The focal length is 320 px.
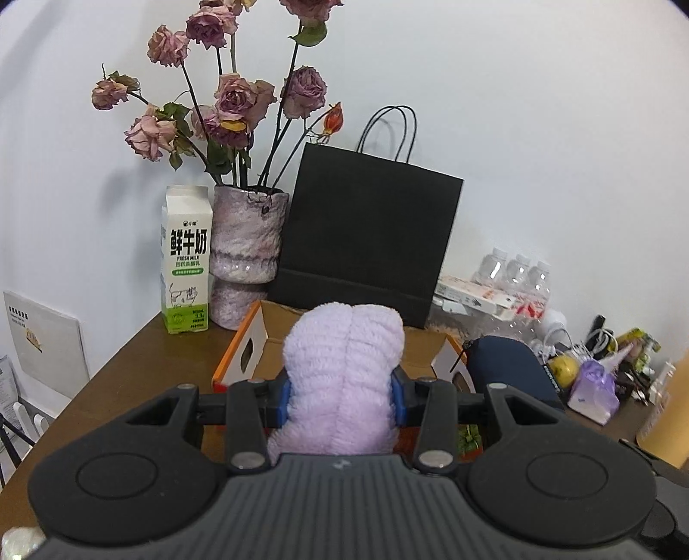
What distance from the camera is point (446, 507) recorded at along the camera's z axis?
45 mm

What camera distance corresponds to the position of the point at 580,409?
0.45 meters

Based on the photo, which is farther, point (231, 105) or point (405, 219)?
point (405, 219)

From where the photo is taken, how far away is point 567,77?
0.47 m

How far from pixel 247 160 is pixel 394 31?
15.38 inches

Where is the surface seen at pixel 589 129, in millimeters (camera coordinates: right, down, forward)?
(572, -366, 513)

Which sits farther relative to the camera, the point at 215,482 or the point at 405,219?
the point at 405,219

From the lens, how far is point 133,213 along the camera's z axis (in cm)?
56.7

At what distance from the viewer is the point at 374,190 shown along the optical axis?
1.534ft

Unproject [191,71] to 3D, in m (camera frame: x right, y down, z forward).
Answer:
(-0.298, -0.426, 0.476)

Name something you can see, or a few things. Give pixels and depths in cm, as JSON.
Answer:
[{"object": "lilac fluffy towel", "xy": [344, 371], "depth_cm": 11.8}, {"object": "bench", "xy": [142, 366], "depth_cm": 37.4}, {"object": "milk carton", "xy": [186, 259], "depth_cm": 44.4}, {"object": "orange cardboard box", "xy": [254, 345], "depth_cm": 44.5}]

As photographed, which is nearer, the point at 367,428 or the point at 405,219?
the point at 367,428

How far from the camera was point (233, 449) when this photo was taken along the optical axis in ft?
0.20

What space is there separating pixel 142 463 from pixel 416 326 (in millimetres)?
509

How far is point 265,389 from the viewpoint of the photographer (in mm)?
105

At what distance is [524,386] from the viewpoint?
175 mm

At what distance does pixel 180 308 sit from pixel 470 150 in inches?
23.22

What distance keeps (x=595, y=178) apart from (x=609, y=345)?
422 mm
